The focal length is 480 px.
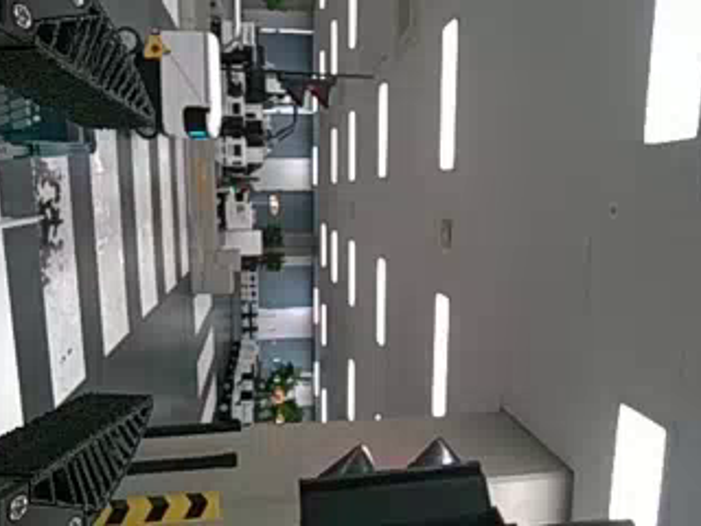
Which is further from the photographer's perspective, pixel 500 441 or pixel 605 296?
pixel 500 441

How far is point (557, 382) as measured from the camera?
2.781 m

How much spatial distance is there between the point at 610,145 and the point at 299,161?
10.672m

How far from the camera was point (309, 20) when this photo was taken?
12.065 meters

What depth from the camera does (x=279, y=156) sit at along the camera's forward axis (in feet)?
40.695

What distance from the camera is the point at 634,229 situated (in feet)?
7.126

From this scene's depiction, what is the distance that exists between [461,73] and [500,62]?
0.693m

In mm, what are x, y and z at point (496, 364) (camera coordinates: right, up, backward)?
(1053, -742, -3502)

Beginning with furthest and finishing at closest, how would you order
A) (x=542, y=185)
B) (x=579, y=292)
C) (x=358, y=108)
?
(x=358, y=108) → (x=542, y=185) → (x=579, y=292)

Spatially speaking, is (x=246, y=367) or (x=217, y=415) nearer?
(x=217, y=415)

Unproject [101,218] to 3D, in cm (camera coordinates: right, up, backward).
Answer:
(-160.8, 29.0, -298.6)

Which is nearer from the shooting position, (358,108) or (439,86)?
(439,86)

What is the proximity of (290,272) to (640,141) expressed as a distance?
438.91 inches

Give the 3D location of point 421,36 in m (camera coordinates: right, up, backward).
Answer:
(0.733, 2.357, -4.940)

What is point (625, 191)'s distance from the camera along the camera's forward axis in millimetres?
2214

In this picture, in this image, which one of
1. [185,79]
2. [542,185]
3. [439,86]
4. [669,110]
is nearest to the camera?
[669,110]

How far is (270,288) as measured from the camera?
42.207 feet

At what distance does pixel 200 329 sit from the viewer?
7.168 m

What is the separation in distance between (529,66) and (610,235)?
1.288 meters

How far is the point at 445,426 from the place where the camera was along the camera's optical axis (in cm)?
316.9

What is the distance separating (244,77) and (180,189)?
12.404 feet

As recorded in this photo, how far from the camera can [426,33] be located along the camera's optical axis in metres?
4.799

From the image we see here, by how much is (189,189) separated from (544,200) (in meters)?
4.834
